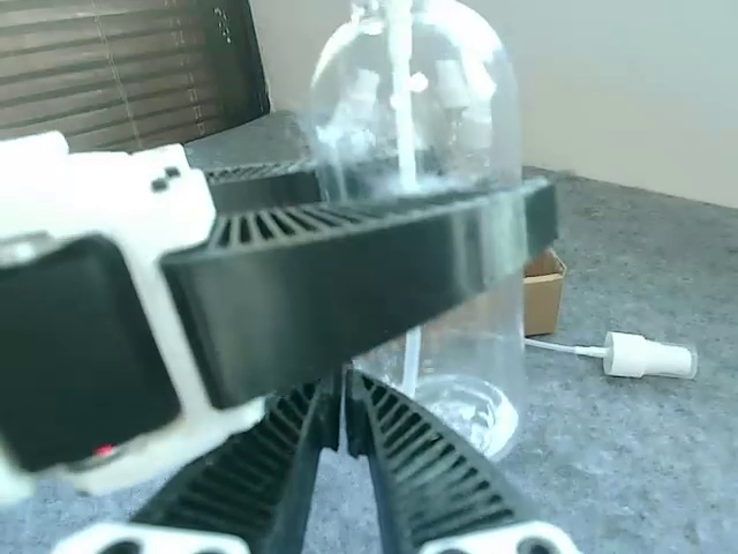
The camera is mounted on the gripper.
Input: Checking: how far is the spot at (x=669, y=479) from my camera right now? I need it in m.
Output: 0.223 m.
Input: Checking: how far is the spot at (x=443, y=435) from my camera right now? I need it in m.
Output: 0.100 m.
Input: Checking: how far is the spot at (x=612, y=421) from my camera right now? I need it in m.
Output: 0.251 m.
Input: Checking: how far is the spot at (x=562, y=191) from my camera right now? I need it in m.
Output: 0.457 m.
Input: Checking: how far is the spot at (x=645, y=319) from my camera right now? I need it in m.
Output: 0.309 m.
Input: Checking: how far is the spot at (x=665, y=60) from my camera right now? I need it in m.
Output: 0.390 m.
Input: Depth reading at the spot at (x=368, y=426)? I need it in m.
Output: 0.108 m.
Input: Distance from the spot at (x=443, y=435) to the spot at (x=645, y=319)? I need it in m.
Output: 0.254 m.
